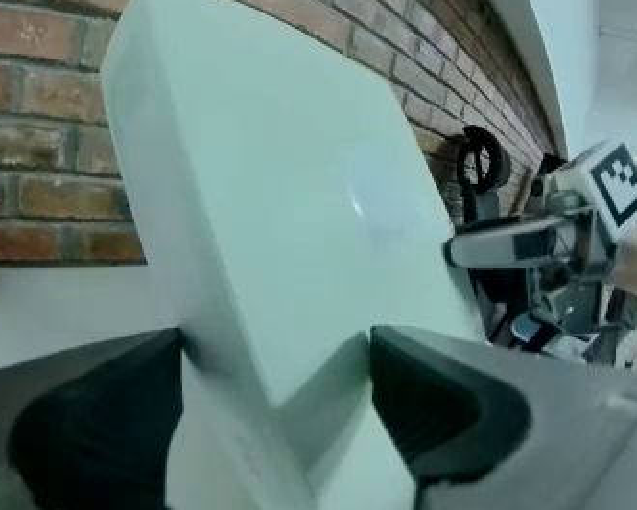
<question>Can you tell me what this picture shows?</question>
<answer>A robotic gripper with dark-padded fingers is at a large, pale, smooth block-like object, with a brick wall and some equipment behind it.</answer>
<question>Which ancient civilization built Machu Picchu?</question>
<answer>Machu Picchu was built by the Inca civilization.</answer>
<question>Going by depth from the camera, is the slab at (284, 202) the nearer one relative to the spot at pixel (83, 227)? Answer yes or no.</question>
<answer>yes</answer>
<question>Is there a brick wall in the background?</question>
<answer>Yes, a brick wall is visible in the background.</answer>
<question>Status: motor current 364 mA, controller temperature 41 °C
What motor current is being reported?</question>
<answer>The reported motor current is 364 mA.</answer>
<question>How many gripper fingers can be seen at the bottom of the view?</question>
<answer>Two fingers</answer>
